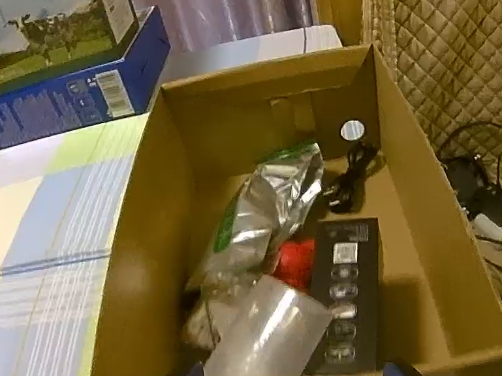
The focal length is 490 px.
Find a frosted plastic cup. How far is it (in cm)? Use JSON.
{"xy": [278, 328], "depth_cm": 26.3}
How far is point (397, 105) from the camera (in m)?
0.378
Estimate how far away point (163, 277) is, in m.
0.371
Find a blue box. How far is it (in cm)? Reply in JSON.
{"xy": [111, 90], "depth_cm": 62.3}
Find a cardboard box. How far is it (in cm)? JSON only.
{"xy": [42, 10], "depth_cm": 52.5}
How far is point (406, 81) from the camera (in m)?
0.747
